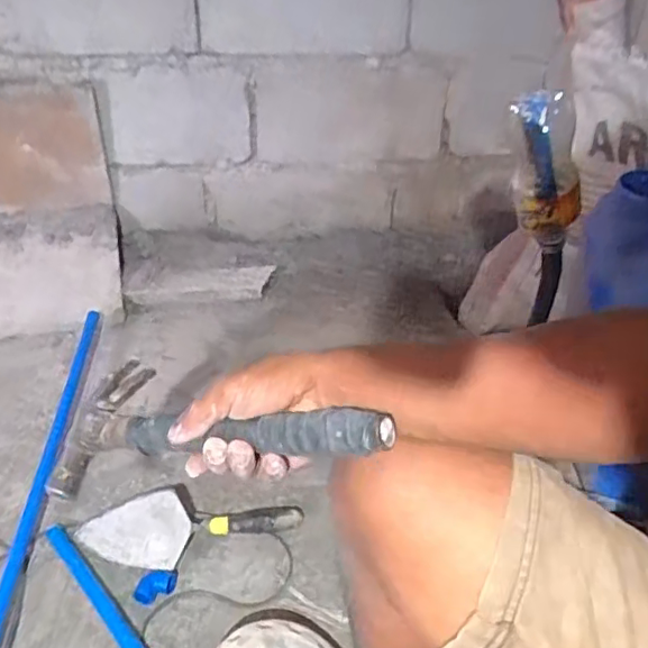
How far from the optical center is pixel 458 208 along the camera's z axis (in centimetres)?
150.3

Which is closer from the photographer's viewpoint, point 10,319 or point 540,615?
point 540,615

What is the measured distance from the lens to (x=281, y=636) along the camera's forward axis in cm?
71.3

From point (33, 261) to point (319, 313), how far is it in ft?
1.869

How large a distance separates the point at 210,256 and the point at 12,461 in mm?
600

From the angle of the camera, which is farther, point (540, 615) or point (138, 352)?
point (138, 352)

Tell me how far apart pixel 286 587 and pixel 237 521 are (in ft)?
0.375

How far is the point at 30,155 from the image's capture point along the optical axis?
4.140 feet

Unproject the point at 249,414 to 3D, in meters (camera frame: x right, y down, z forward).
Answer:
(-0.051, 0.062, 0.434)

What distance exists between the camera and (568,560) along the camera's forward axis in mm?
398

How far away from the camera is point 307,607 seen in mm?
823

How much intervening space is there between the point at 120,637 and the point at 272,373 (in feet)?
1.723

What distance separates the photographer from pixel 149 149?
52.12 inches

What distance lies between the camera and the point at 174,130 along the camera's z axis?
1.309 meters

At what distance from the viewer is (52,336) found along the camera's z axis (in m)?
1.220

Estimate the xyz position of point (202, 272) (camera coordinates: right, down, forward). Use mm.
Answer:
(-263, -112, 1376)

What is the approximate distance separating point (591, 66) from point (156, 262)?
0.937 meters

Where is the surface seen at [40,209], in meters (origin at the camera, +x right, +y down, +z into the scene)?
(-0.598, -0.242, 1.342)

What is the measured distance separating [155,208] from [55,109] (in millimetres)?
280

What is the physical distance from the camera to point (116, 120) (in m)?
1.281

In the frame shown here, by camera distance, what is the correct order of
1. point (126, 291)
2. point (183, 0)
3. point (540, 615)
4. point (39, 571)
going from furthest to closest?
point (126, 291), point (183, 0), point (39, 571), point (540, 615)

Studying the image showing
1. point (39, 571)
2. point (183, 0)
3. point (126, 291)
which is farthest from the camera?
point (126, 291)

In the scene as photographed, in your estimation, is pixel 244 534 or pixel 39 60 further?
pixel 39 60
